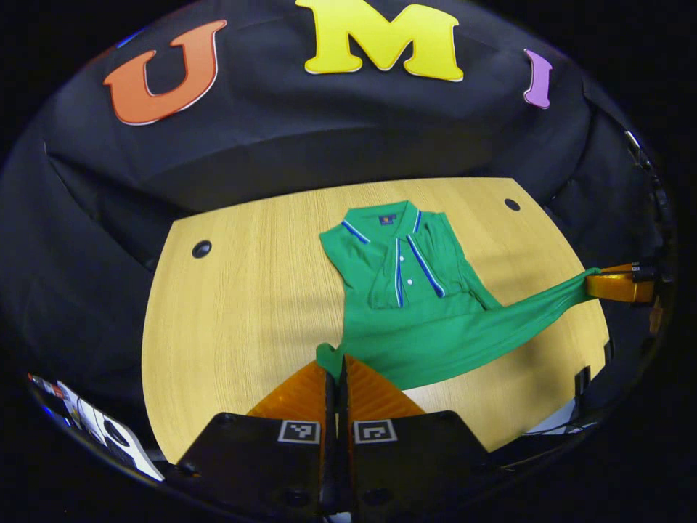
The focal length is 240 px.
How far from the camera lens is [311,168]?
0.489 m

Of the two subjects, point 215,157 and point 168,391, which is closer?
point 168,391

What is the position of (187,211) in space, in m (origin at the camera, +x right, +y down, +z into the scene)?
(-0.442, -0.159, 0.517)

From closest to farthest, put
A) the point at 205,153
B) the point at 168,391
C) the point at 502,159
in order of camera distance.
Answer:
the point at 168,391, the point at 205,153, the point at 502,159

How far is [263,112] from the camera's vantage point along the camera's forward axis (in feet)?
1.153

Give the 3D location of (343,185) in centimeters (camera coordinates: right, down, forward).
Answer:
(-1.0, -21.3, 54.7)

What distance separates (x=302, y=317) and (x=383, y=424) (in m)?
0.365

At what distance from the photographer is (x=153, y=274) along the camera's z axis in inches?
23.47

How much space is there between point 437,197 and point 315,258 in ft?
1.112

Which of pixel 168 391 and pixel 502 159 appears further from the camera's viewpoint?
pixel 502 159

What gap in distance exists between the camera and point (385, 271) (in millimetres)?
414

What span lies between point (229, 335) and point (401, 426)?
0.427m

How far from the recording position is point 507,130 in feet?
1.304

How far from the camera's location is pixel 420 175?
539 mm

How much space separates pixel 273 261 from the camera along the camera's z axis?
49.0 cm

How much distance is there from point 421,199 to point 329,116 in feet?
0.986

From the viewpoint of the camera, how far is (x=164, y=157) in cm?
36.1

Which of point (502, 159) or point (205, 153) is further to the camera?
point (502, 159)

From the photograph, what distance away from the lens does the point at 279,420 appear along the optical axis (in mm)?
65

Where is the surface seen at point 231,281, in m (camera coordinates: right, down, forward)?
(-0.256, 0.049, 0.464)

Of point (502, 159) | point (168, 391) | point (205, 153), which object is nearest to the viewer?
point (168, 391)

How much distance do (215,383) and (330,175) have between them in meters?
0.565

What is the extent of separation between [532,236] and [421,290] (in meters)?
0.367
